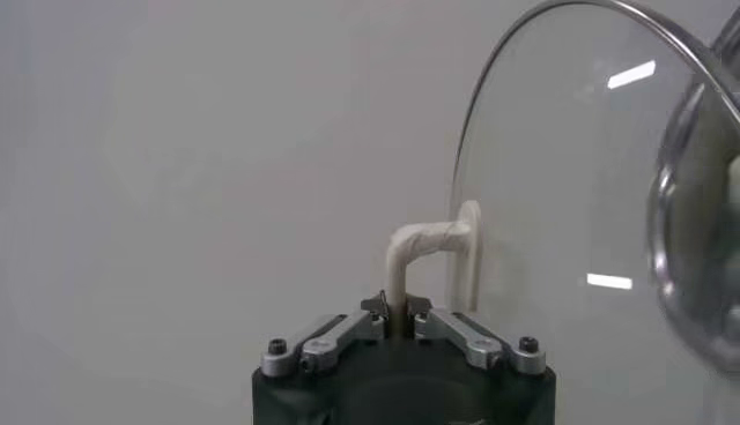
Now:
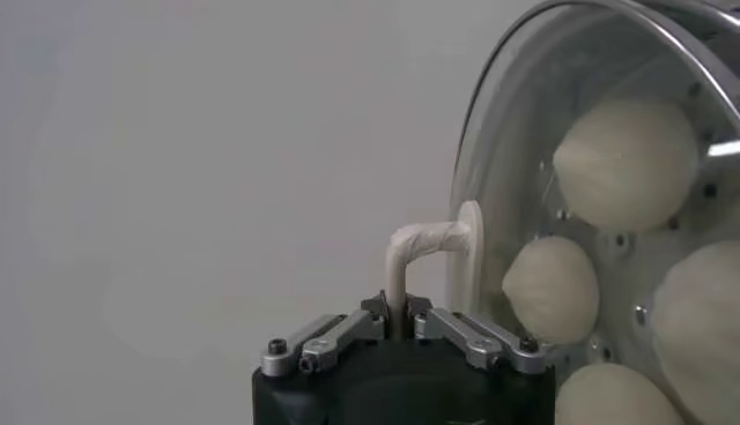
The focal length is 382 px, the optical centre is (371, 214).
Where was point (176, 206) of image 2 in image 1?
[375, 116]
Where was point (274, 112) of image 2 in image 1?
[476, 50]
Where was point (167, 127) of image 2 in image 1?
[383, 50]
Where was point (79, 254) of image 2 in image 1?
[291, 142]
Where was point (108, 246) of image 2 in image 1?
[314, 140]
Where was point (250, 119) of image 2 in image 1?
[454, 53]
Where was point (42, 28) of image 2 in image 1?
out of view
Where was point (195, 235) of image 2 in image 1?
[385, 144]
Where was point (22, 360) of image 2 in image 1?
[230, 218]
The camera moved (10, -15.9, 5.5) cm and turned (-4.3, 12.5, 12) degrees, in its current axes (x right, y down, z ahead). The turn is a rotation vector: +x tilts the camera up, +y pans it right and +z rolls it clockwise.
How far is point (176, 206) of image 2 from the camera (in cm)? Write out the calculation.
Match in image 1: (375, 116)
Lens distortion: small
With the camera's turn undone = (375, 116) rotated by (4.3, -12.5, -12) degrees = (265, 92)
Disparity in y = 92 − 206 = -114 px
Pixels from centre = 92 − 214 = -122 px
Depth = (focal length × move down − pixels from centre × move ahead) / disparity = (382 × (-15.9) − (-122) × 5.5) / (-114) = (-6073.8 − (-671)) / (-114) = -5402.8 / (-114) = 47.4 cm
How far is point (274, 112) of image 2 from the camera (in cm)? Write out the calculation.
Match in image 1: (476, 50)
Lens distortion: small
With the camera's turn undone = (476, 50) rotated by (4.3, -12.5, -12) degrees = (354, 10)
Disparity in y = 10 − 112 = -102 px
Pixels from centre = 10 − 214 = -204 px
Depth = (focal length × move down − pixels from centre × move ahead) / disparity = (382 × (-15.9) − (-204) × 5.5) / (-102) = (-6073.8 − (-1122)) / (-102) = -4951.8 / (-102) = 48.5 cm
